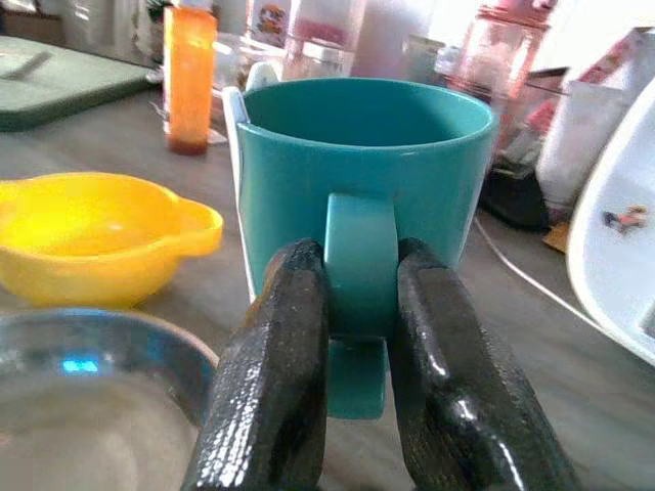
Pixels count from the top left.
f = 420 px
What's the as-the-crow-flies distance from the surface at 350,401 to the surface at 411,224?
Roughly 0.047 m in a straight line.

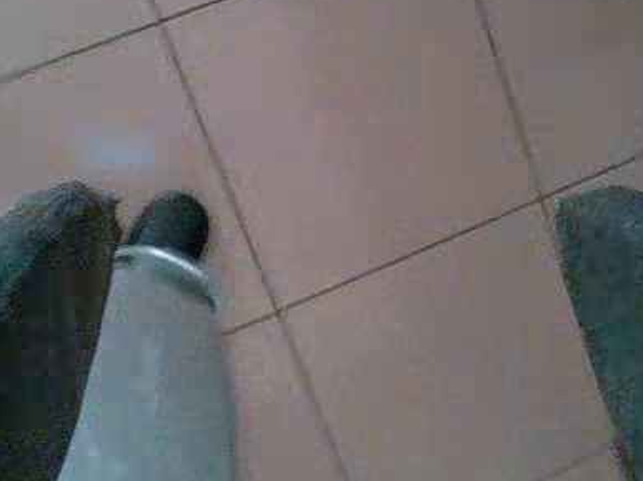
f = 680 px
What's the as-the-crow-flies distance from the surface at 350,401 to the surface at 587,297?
Roughly 0.619 m in a straight line.

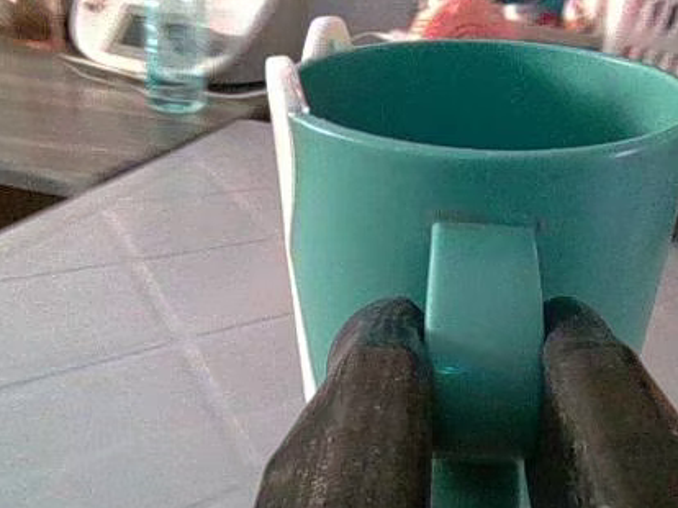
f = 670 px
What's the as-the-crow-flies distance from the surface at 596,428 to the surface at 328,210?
Roughly 0.063 m in a straight line.

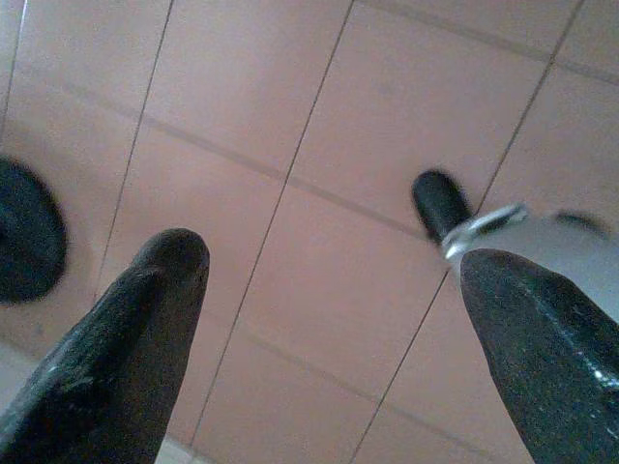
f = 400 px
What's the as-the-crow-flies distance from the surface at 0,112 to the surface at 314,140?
Roughly 0.633 m in a straight line.

